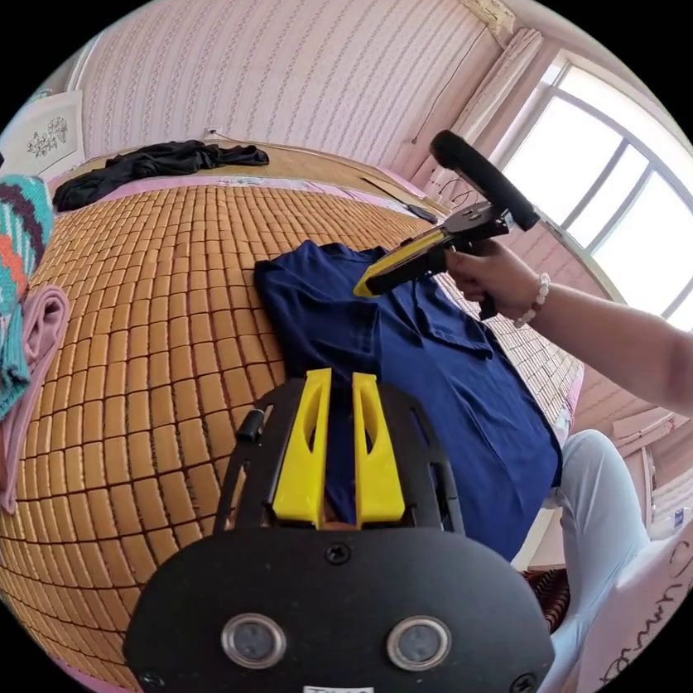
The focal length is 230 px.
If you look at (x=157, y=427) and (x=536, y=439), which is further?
(x=536, y=439)

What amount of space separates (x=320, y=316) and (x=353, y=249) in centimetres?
24.5

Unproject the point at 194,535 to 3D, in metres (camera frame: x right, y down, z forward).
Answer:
(-0.114, 0.137, 0.113)

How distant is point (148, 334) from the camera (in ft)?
0.65

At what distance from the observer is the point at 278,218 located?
45.0 cm

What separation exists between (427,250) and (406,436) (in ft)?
0.61

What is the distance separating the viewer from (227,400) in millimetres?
191

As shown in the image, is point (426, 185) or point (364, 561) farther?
point (426, 185)

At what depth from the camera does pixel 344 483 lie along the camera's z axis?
18.1 cm

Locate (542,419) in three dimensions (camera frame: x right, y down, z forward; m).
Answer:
(0.405, 0.138, 0.360)

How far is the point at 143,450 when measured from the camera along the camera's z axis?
5.28 inches

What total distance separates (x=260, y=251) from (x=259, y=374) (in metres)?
0.23

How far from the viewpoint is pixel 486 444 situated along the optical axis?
268 millimetres

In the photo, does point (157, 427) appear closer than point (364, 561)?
No

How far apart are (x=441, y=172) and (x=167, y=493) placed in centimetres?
232.9

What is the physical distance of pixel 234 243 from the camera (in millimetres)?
343

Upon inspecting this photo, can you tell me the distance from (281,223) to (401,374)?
380 mm

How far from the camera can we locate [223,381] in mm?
200

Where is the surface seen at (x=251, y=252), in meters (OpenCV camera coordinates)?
(-0.152, -0.154, 0.343)

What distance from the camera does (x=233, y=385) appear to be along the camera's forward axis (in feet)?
0.66

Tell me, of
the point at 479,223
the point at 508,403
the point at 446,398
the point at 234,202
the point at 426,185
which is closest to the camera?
the point at 479,223

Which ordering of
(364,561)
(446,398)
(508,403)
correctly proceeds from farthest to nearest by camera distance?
(508,403) > (446,398) > (364,561)

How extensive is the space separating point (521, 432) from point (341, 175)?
1.17 meters
